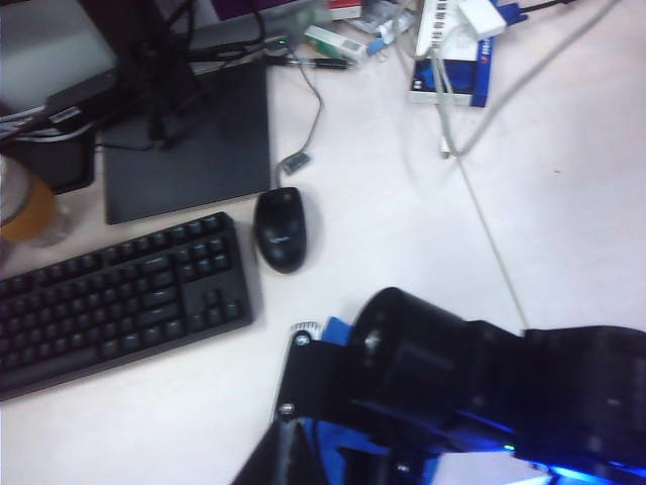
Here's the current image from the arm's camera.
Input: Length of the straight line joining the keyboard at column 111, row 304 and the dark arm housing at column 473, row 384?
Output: 44.3 cm
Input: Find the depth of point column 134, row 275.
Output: 52.3 cm
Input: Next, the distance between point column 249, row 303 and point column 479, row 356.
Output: 34.3 cm
